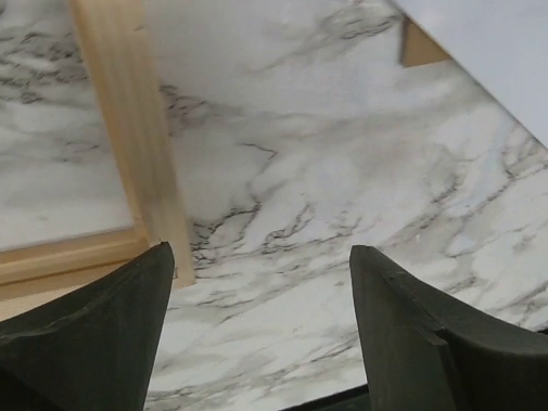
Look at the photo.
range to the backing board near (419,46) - 15.3 centimeters
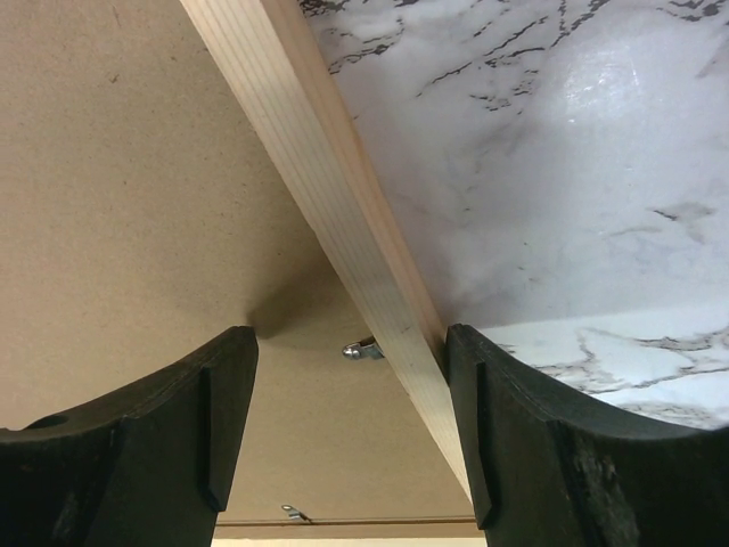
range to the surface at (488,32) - 9.6 centimeters
